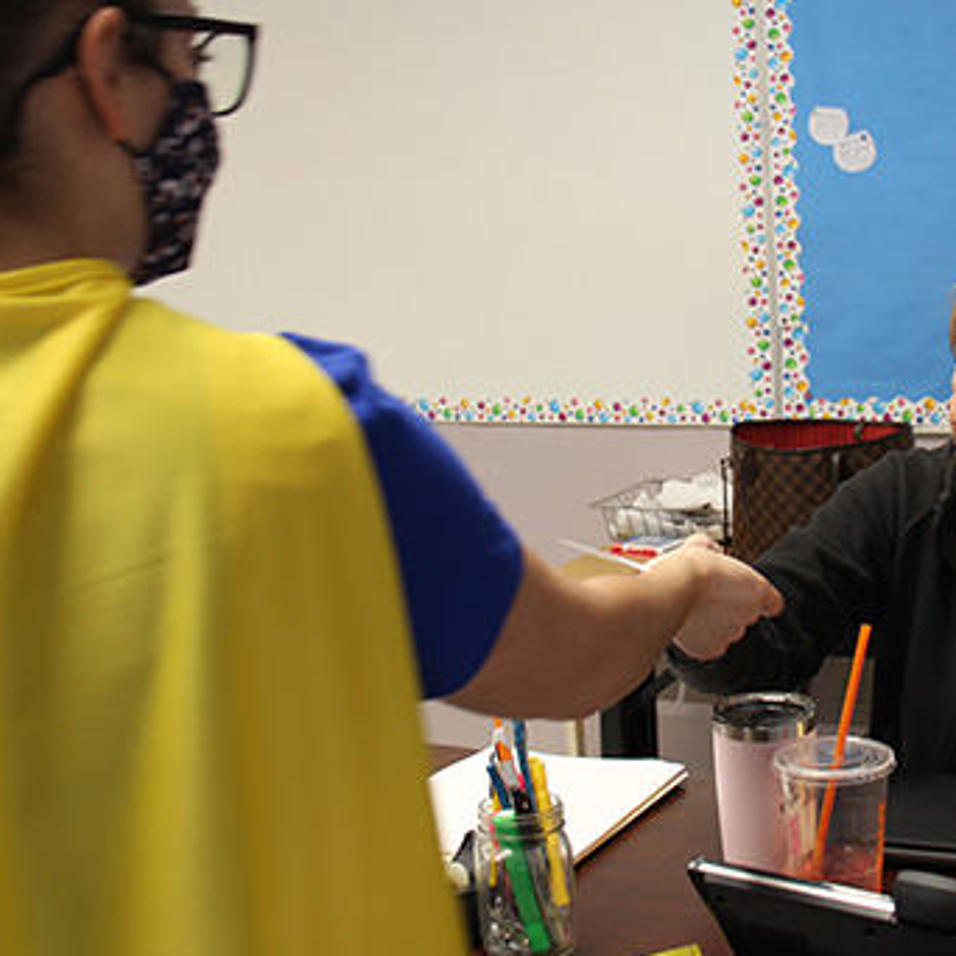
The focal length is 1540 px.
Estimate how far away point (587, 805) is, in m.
1.66
